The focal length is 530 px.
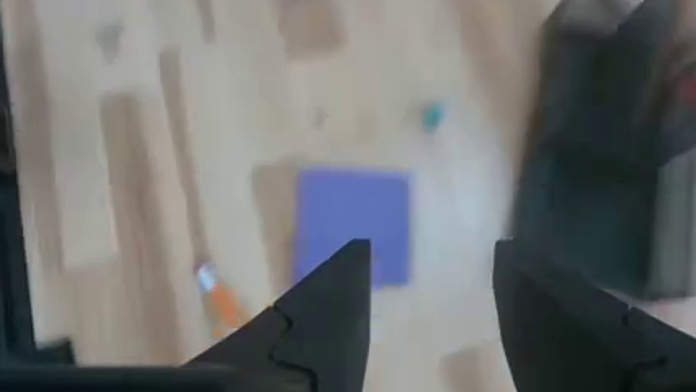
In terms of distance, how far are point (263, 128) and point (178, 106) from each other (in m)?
0.060

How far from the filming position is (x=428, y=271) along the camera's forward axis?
35.3 cm

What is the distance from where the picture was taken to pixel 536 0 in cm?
41.2

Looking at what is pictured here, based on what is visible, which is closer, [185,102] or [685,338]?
[685,338]

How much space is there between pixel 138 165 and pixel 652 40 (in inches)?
14.04

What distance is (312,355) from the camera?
0.063 m

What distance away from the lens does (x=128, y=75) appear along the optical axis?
1.237ft

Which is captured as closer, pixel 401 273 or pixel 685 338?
pixel 685 338

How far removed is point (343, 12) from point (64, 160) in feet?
0.723

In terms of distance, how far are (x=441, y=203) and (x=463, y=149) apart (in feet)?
0.144

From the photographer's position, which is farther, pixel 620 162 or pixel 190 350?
pixel 620 162

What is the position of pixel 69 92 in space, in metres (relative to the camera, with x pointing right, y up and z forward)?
(-0.189, 0.071, 0.372)

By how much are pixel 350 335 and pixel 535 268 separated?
0.033 metres

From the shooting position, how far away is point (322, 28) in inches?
15.54

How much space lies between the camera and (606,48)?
0.398 m

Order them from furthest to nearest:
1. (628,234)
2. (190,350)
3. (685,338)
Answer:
(628,234) > (190,350) > (685,338)

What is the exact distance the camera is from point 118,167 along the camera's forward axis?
0.360 meters

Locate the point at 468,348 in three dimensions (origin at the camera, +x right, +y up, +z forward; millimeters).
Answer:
(78, -98, 342)

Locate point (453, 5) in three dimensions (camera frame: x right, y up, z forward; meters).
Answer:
(0.083, 0.150, 0.407)

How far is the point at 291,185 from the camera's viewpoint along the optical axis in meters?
0.363

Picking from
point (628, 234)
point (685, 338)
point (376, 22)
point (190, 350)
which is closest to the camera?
point (685, 338)

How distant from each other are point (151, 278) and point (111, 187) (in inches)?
2.62

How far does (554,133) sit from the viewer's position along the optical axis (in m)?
0.379
